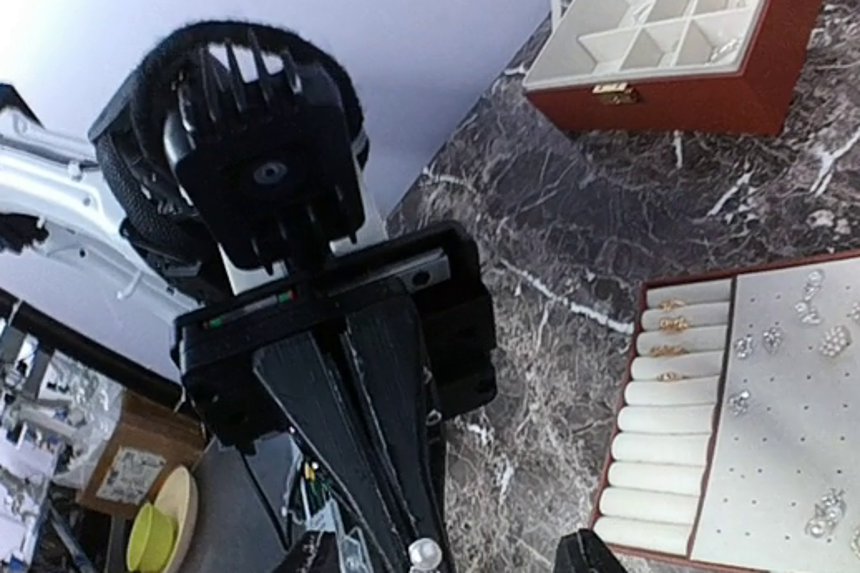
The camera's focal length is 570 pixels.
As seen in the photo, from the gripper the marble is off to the right.
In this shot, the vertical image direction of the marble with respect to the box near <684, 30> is down.
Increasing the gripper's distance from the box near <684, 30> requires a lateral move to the left.
